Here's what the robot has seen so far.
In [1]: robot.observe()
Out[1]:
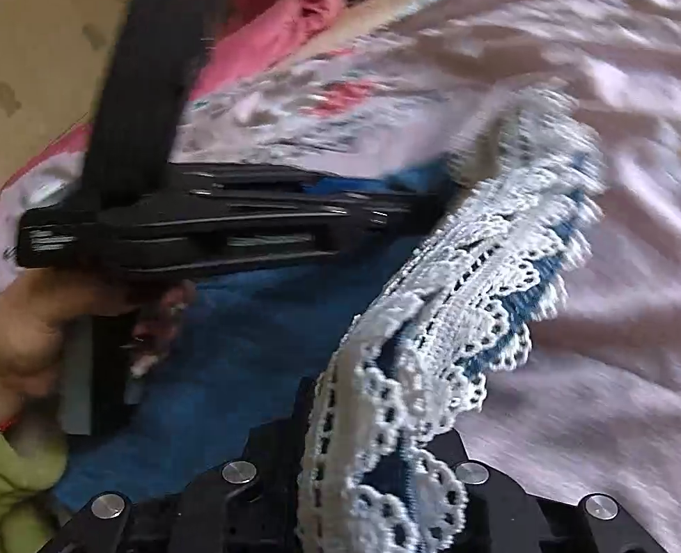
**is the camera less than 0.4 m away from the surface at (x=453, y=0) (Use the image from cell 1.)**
No

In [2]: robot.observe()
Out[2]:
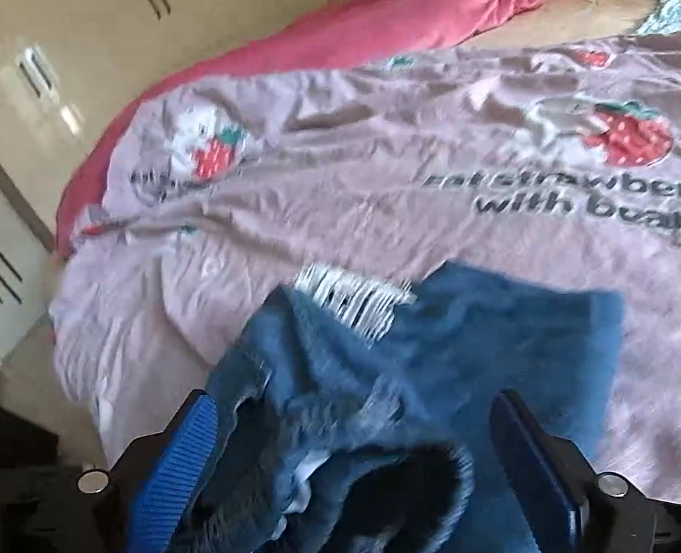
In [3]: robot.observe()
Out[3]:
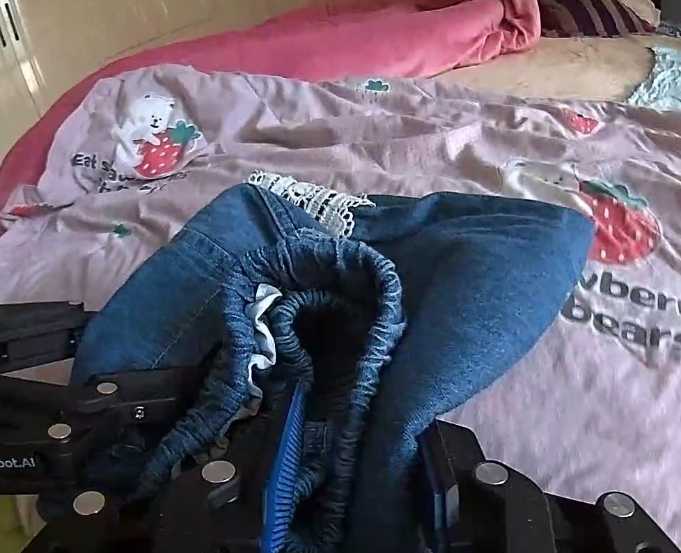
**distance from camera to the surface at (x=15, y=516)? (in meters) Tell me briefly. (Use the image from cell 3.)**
Depth: 0.169 m.

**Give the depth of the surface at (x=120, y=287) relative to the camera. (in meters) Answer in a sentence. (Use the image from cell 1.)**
It's about 0.141 m away.

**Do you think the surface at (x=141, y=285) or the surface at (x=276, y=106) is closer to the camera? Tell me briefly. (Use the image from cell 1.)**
The surface at (x=141, y=285), I think.

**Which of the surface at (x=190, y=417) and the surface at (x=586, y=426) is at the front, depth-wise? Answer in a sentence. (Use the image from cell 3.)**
The surface at (x=190, y=417) is nearer.

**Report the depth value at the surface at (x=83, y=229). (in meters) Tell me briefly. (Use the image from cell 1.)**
Around 0.124 m.

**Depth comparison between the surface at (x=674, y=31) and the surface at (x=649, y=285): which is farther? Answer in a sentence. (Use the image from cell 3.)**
The surface at (x=674, y=31) is the farther one.

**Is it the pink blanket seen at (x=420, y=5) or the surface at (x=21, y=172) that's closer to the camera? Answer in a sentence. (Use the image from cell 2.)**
That's the pink blanket seen at (x=420, y=5).

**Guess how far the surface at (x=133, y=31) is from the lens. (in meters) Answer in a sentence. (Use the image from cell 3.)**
The camera is 1.826 m from the surface at (x=133, y=31).

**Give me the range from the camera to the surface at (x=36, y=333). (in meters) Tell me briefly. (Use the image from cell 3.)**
Roughly 0.153 m from the viewpoint.

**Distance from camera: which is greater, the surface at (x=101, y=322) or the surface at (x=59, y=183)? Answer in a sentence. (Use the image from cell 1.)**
It would be the surface at (x=59, y=183).

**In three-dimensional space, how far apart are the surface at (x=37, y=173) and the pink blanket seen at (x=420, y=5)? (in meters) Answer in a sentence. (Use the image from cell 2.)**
I get 1.979 m.

